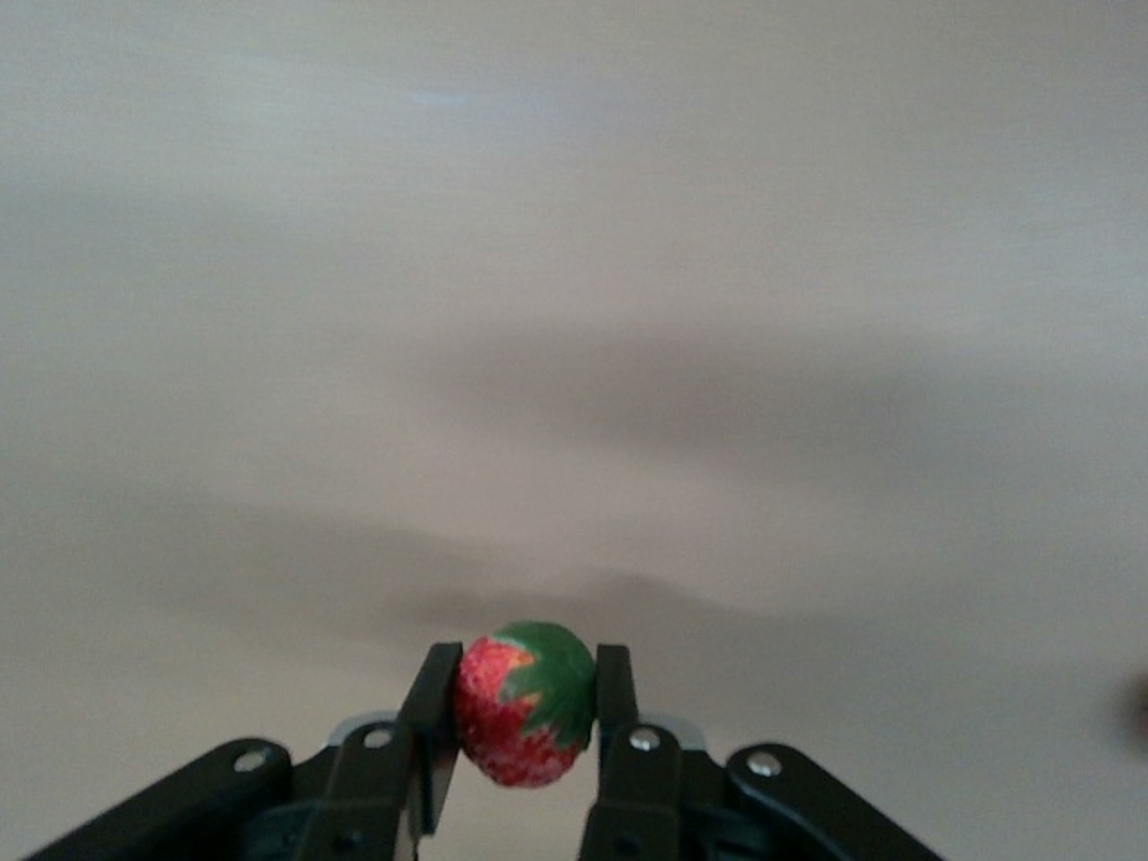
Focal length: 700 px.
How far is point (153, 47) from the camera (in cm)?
16.2
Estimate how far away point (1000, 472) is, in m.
0.182
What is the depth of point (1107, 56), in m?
0.157
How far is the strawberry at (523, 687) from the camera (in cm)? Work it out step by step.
Real span ≈ 3.2 cm
Edges: (523, 621), (523, 786)
Apparent span = 786 − 621 = 165 px
Distance from the camera = focal length × real span ÷ apparent span = 700 × 3.2 ÷ 165 = 13.6 cm
